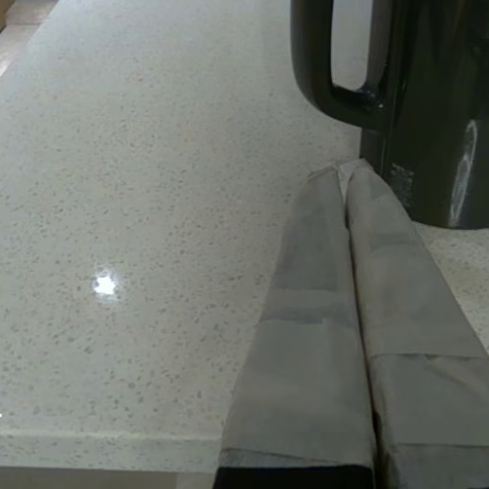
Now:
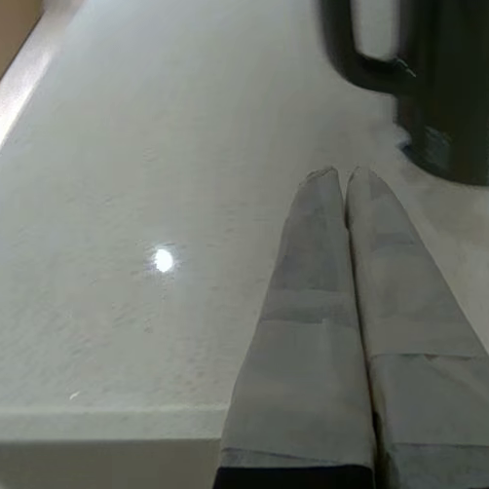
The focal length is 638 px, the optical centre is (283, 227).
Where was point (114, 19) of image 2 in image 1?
[80, 32]
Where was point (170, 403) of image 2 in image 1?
[105, 431]
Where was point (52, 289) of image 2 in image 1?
out of view
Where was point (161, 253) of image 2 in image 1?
[108, 271]
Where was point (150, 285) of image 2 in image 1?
[94, 303]
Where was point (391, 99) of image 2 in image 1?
[357, 133]
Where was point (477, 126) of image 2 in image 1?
[442, 166]
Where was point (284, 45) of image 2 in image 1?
[252, 73]
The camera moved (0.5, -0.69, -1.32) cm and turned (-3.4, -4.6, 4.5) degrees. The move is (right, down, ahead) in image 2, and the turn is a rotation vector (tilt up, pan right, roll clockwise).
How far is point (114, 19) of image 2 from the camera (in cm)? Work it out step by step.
Match in image 1: (80, 32)
Lens distortion: small
With the camera's turn undone = (80, 32) rotated by (3.4, 4.6, -4.5) degrees = (116, 9)
Shift in y = 9 - 19 = -10 px
Pixels from centre = 9 - 227 = -218 px
Depth = (focal length * move down - pixels from centre * move ahead) / shift = (638 * (-0.69) - (-218) * (-1.32)) / (-10) = (-440.22 - 287.76) / (-10) = -727.98 / (-10) = 72.8 cm
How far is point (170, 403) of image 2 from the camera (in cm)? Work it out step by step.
Match in image 1: (105, 431)
Lens distortion: small
With the camera's turn undone = (105, 431) rotated by (3.4, 4.6, -4.5) degrees = (176, 398)
Shift in x = 176 - 170 = 6 px, too small to triangulate
Depth by eye: about 37.4 cm
